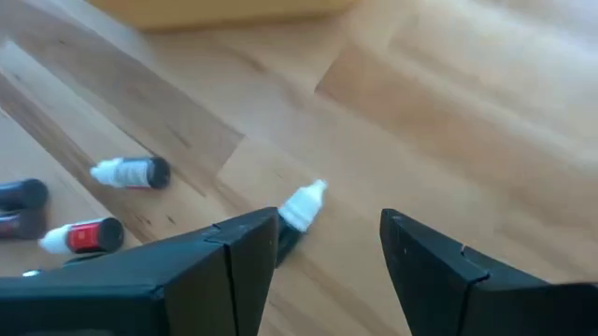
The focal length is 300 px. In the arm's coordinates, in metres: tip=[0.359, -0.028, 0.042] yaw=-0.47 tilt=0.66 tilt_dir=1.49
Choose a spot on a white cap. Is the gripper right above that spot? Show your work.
White cap: pixel (301, 207)
Spot straight below the gripper: (353, 227)
Gap right in the picture ≈ -0.026 m
Gap up in the picture ≈ 0.010 m
Picture right, in the arm's axes = (cos(yaw), sin(yaw)) = (cos(-0.47), sin(-0.47)) = (0.892, -0.453)
Picture up, in the arm's axes = (-sin(yaw), cos(yaw)) = (0.453, 0.892)
Move = gap right × picture right + gap up × picture up = -0.026 × (0.892, -0.453) + 0.010 × (0.453, 0.892) = (-0.019, 0.021) m
New position = tip + move = (0.359, -0.028) + (-0.019, 0.021) = (0.340, -0.007) m
Distance to move = √((-0.019)² + 0.021²) = 0.028 m
Lined up (within 0.02 m)? 0.028 ≥ 0.02, so no
